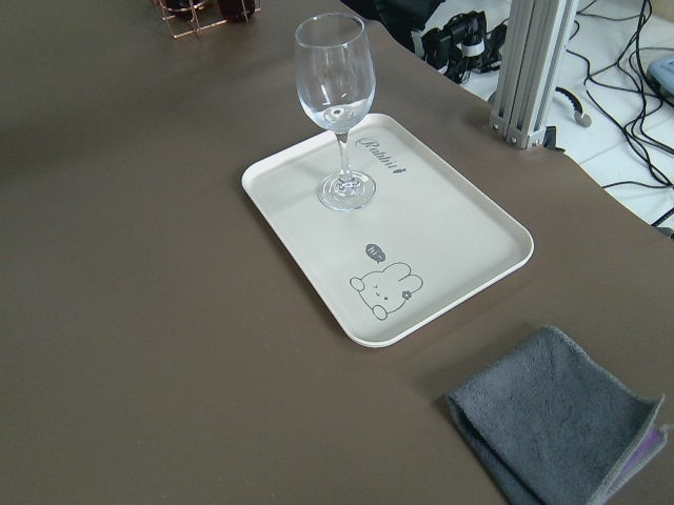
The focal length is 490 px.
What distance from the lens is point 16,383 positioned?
465mm

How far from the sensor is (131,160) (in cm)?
67.1

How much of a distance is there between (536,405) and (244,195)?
39.8 cm

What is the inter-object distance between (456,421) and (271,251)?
0.859ft

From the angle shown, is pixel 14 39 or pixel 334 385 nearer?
pixel 334 385

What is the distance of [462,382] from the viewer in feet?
1.392

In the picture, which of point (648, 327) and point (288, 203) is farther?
point (288, 203)

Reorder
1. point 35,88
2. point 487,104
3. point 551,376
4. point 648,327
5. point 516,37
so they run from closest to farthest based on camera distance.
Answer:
point 551,376, point 648,327, point 516,37, point 487,104, point 35,88

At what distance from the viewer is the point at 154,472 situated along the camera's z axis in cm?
40.0

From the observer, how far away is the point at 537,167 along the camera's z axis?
584 millimetres

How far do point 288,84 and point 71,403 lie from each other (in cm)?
53.2

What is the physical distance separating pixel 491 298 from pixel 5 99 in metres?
0.839

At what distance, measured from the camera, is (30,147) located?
71.4 cm

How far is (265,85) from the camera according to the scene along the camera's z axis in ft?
2.494

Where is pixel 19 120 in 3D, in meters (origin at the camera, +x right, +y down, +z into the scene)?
(-0.503, -0.206, 0.765)

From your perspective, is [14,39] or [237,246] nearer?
[237,246]

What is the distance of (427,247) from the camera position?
521 millimetres

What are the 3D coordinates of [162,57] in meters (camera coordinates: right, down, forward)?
(-0.307, -0.339, 0.851)

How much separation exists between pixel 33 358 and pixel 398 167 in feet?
1.475

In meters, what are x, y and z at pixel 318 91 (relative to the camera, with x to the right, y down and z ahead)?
(-0.018, -0.148, 0.450)

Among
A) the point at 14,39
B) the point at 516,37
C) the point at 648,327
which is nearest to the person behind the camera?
the point at 648,327

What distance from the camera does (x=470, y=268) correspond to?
499mm

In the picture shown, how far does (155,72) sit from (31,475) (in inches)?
25.38
